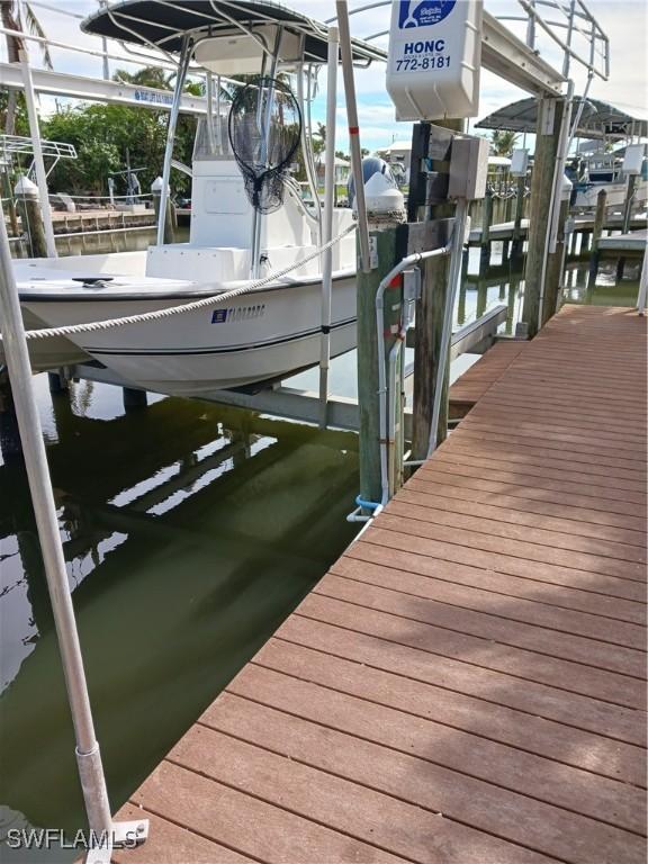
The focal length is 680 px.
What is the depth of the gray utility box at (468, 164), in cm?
376.2
